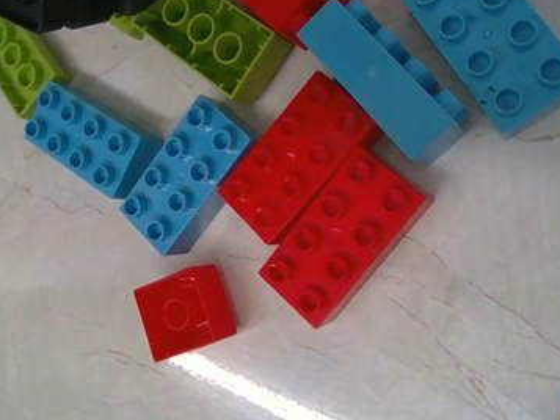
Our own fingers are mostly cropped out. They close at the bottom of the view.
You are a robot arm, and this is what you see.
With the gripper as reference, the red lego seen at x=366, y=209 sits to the right.
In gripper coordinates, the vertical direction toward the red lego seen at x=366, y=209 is down.
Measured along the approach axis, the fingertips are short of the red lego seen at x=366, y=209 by 13 centimeters.
